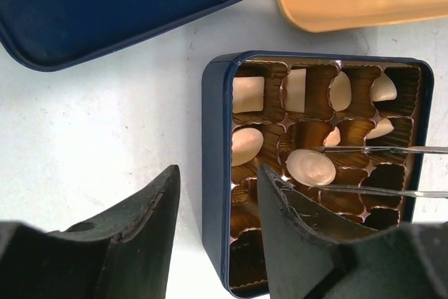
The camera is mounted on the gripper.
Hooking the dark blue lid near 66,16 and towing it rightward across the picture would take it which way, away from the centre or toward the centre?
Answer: toward the centre
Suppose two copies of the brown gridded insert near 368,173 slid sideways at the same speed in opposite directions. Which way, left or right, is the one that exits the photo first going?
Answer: right
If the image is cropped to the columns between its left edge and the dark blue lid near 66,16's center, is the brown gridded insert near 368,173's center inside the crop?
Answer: no
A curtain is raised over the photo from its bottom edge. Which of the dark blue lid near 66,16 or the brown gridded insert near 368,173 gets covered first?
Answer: the brown gridded insert
